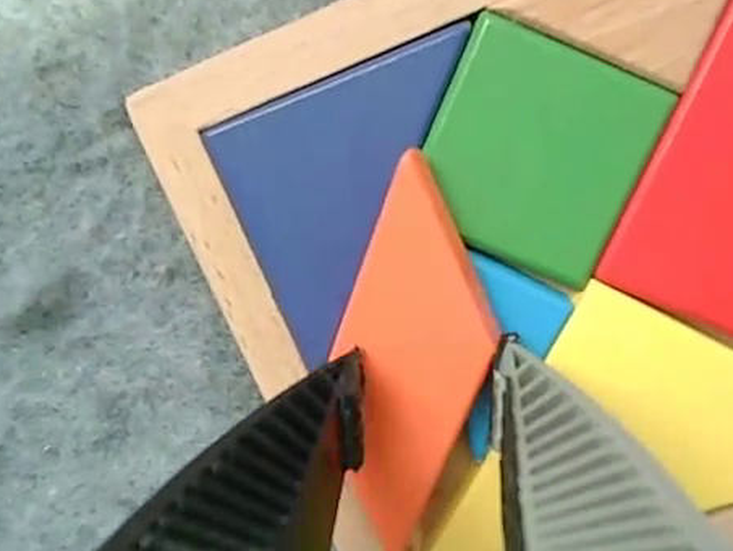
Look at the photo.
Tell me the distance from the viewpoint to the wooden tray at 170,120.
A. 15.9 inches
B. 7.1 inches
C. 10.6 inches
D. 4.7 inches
D. 4.7 inches
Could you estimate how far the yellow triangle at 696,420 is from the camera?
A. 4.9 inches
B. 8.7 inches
A. 4.9 inches
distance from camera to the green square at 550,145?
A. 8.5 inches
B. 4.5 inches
B. 4.5 inches
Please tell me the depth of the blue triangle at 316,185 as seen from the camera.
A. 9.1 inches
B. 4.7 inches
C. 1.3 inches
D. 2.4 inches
B. 4.7 inches
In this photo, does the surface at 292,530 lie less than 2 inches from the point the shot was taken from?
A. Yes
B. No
B. No
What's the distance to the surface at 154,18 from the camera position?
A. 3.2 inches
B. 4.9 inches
B. 4.9 inches
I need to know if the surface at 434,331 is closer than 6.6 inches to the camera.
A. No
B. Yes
B. Yes
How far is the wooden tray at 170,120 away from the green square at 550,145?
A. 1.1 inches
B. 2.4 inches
B. 2.4 inches
